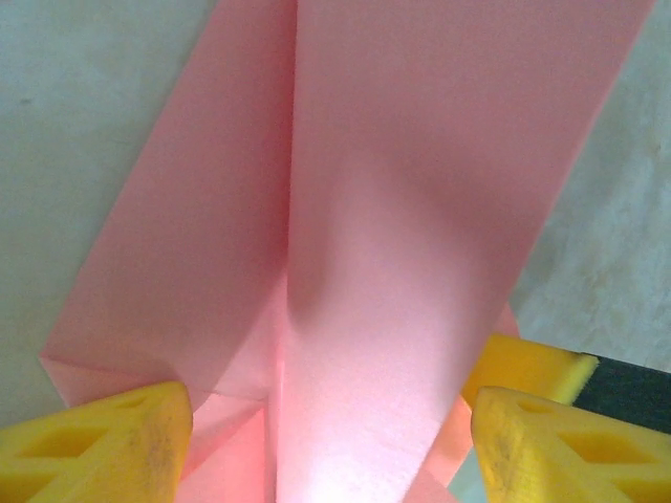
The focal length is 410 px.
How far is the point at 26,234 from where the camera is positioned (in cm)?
7.4

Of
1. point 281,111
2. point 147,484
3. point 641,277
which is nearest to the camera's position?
point 147,484

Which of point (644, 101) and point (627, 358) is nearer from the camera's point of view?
point (644, 101)

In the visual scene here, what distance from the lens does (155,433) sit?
77mm

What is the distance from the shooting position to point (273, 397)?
0.11 meters

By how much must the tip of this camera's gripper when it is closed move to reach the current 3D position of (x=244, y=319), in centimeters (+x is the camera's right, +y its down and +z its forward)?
(-2.1, -1.9, 0.7)

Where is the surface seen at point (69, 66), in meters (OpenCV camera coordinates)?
(-0.046, -0.034, 0.073)

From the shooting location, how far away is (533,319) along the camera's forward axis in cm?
18.0

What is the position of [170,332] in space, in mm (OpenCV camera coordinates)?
(-35, 17, 91)

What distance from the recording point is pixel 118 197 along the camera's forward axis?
0.266ft

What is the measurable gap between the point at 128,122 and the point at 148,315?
0.04 m

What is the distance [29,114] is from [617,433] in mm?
115

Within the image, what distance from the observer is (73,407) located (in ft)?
0.25

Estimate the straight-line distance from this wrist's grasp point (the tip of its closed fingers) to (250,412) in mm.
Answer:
26

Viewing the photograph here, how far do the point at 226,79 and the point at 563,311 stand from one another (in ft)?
0.60

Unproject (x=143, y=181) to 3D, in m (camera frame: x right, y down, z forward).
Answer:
(-0.037, -0.015, 0.083)

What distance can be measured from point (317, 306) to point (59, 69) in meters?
0.07

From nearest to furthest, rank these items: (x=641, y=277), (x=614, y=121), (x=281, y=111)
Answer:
(x=281, y=111), (x=614, y=121), (x=641, y=277)

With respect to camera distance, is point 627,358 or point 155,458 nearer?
point 155,458

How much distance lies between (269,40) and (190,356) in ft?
0.24

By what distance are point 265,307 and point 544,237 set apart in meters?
0.13

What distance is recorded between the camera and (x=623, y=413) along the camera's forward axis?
100 millimetres

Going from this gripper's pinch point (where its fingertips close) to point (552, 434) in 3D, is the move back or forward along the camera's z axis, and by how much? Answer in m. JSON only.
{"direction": "back", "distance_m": 0.025}

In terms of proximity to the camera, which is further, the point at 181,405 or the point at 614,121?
the point at 614,121

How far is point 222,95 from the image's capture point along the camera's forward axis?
8.8 cm

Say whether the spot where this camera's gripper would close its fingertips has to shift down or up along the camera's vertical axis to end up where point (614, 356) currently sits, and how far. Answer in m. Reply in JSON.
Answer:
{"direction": "down", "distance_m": 0.027}

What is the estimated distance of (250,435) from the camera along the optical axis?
10.8 cm
